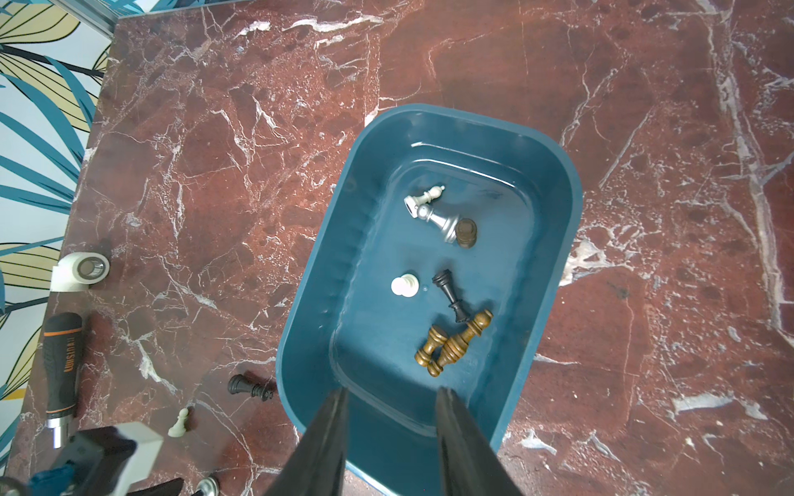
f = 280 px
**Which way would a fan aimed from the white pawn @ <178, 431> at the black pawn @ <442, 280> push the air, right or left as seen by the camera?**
right

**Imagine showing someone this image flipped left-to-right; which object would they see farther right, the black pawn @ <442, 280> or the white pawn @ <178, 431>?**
the white pawn

